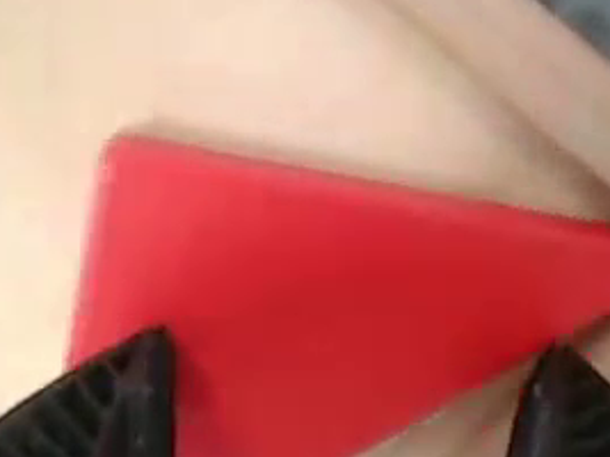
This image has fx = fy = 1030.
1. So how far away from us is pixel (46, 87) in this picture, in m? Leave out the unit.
0.114
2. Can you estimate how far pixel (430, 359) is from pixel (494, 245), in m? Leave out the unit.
0.016
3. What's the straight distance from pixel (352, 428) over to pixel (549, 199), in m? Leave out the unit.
0.036
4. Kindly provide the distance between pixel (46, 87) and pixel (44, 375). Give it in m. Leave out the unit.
0.037
